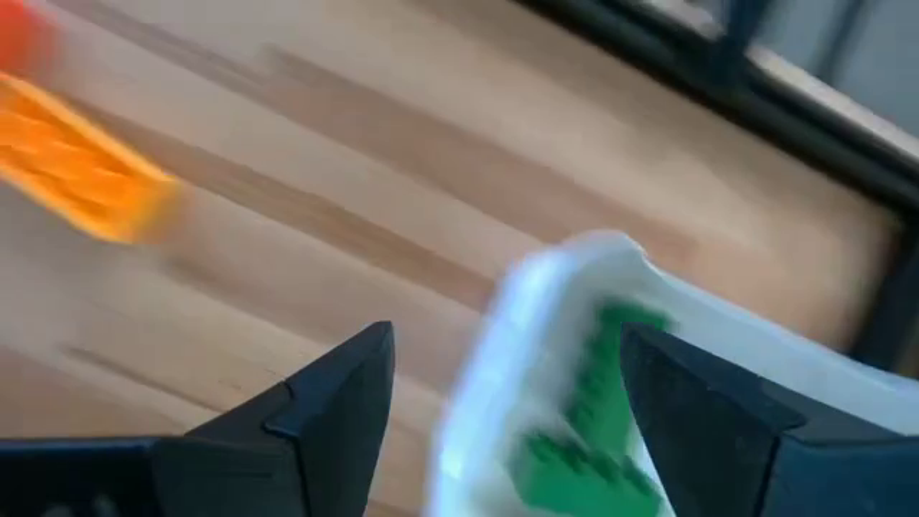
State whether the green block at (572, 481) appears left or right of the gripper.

right

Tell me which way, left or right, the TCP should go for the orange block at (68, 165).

left

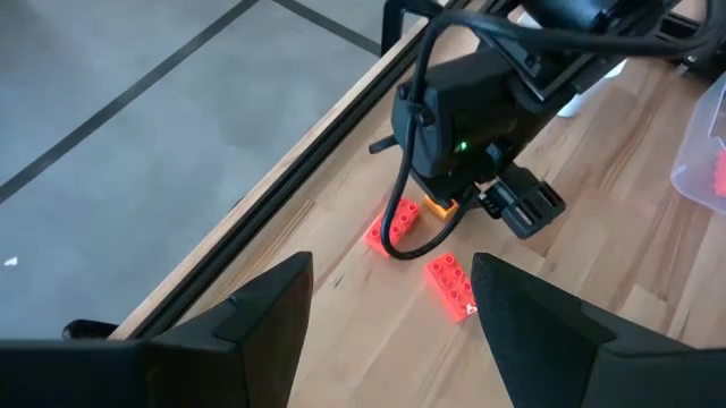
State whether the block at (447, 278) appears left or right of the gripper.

right

